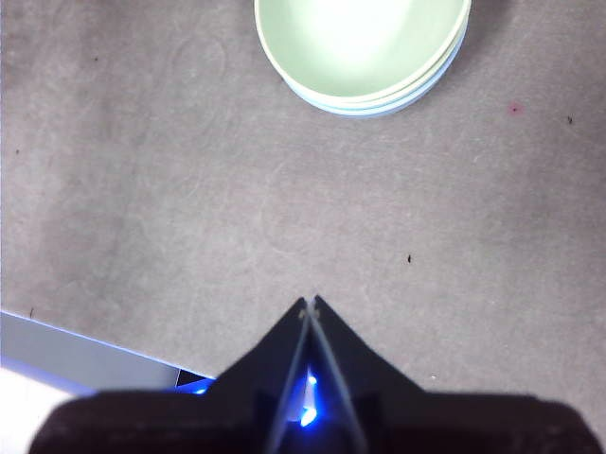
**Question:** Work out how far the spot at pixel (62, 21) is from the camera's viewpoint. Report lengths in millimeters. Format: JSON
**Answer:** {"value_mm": 425}

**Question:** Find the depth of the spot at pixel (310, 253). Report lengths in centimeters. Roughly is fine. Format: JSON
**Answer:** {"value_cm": 34}

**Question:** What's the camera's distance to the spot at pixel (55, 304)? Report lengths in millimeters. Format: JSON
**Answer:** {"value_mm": 397}

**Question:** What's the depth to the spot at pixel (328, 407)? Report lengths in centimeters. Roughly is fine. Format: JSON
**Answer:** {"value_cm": 10}

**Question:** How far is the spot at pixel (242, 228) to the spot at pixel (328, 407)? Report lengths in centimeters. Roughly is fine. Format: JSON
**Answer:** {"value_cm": 27}

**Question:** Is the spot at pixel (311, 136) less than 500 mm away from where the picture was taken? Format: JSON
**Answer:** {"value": true}

